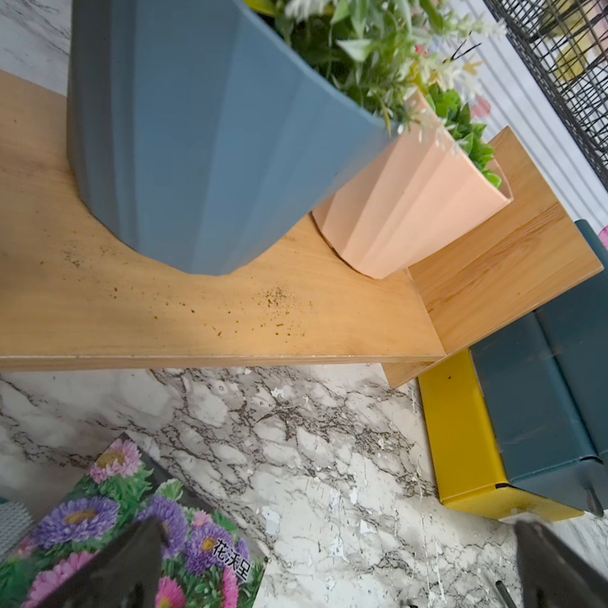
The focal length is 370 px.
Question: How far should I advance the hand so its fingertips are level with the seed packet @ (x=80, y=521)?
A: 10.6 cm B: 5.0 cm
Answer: B

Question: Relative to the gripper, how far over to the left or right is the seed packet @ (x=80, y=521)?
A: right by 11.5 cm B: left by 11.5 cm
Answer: B

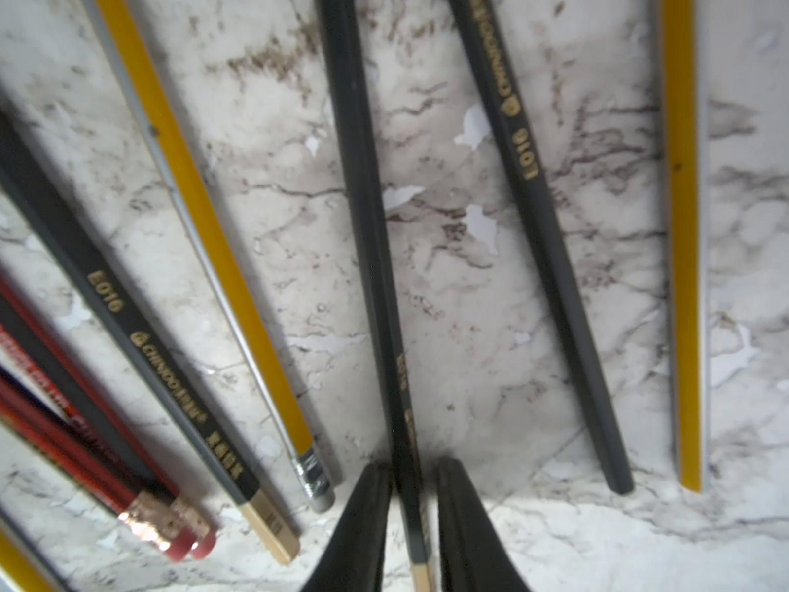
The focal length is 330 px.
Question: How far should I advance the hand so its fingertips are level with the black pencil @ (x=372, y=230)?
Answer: 0.7 cm

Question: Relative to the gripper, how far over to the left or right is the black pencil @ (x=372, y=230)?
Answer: Left by 0.7 cm

